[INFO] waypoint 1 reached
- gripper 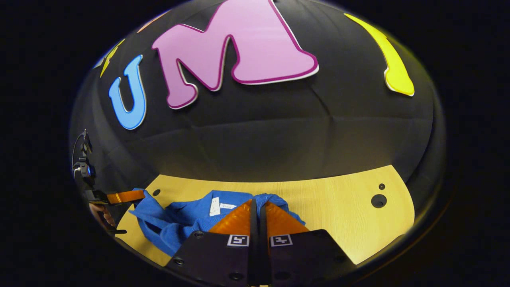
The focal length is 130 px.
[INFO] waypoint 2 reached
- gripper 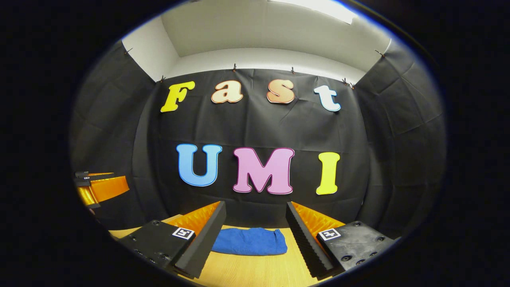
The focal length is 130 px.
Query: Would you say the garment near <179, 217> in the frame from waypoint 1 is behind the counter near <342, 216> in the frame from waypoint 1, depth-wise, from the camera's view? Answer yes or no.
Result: Yes
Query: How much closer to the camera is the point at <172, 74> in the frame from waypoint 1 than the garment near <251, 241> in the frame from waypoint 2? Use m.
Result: 0.31 m
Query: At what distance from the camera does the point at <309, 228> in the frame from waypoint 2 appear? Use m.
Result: 0.08 m
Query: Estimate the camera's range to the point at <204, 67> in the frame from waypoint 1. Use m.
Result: 0.19 m
